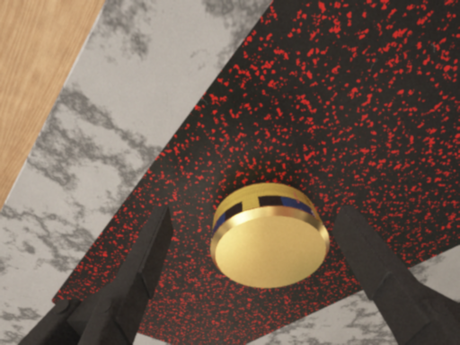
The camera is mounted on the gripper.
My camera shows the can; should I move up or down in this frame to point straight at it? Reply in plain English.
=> To point right at the can, the image-frame shift for the gripper is down.
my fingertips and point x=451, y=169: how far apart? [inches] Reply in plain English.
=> The separation between the fingertips and point x=451, y=169 measures 6 inches.
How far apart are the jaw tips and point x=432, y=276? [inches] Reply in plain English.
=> Distance from the claw tips to point x=432, y=276 is estimated at 9 inches.
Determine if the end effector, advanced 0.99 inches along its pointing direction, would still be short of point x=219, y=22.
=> Yes
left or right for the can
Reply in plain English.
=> To reach the can, the hand has to go right.
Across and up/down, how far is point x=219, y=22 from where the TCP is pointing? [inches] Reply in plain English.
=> Before approaching point x=219, y=22, the arm must first move 1 inch to the left and 4 inches up.
